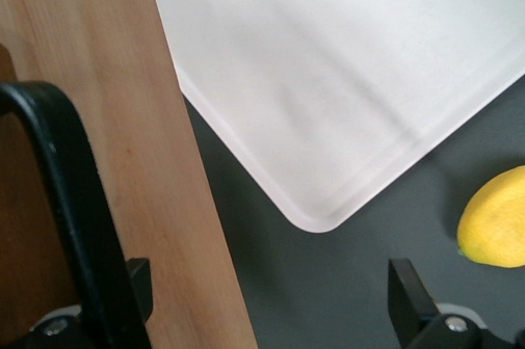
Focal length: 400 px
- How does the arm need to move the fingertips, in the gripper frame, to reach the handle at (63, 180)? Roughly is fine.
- Left 5 cm, up 5 cm, back 5 cm.
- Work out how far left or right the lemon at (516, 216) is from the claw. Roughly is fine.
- Right 16 cm.
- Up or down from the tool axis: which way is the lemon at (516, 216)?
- Down.
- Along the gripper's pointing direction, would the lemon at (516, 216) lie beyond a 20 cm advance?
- No.
